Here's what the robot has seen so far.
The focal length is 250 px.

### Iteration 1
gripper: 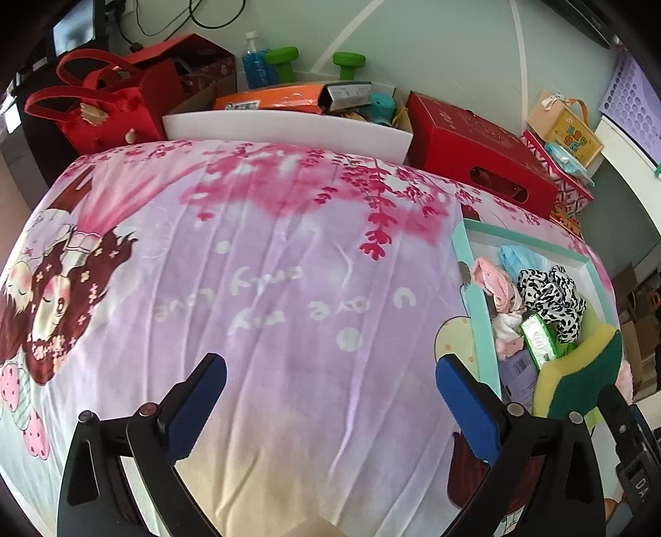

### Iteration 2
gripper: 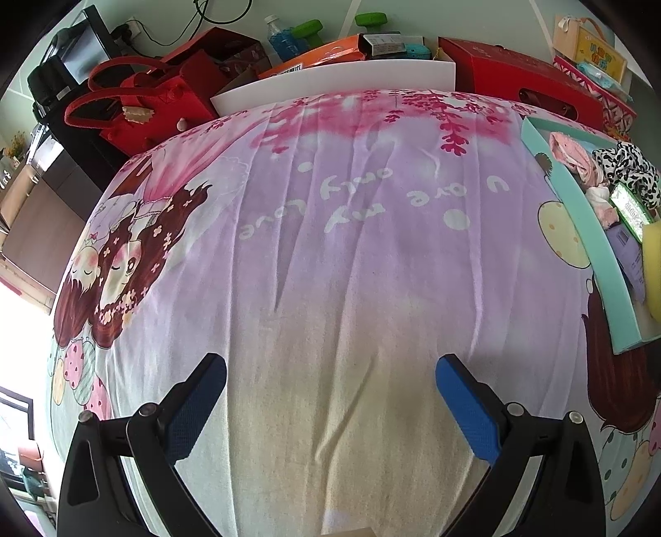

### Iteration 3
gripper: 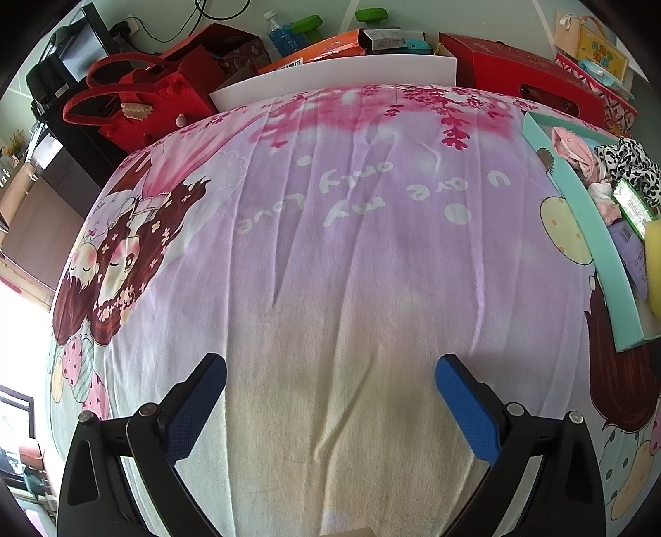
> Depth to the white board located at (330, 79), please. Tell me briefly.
Roughly 29.1 cm.
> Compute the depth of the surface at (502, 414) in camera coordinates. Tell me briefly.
Roughly 5.9 cm from the viewpoint.
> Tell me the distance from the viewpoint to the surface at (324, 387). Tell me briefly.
Approximately 12.0 cm.
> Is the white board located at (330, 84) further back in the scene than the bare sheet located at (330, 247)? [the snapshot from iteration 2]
Yes
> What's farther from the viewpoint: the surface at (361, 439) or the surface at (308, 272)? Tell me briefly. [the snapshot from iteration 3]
The surface at (308, 272).
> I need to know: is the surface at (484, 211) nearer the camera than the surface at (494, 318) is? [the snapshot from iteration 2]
No
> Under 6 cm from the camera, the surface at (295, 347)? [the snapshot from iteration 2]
No
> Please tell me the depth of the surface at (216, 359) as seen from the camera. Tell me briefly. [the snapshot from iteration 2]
It's roughly 10.1 cm from the lens.
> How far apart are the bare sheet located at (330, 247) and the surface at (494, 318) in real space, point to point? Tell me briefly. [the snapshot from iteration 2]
~10.9 cm
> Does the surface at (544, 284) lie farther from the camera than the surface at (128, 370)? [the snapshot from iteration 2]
No
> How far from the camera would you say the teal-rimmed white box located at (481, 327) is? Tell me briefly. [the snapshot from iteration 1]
Around 18.5 cm.
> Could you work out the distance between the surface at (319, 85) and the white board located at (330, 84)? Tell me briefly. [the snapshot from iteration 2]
Around 1.8 cm.
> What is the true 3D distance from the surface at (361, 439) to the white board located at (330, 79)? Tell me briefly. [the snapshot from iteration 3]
They're about 42.7 cm apart.
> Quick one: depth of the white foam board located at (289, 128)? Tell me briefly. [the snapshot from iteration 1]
Looks like 31.6 cm.
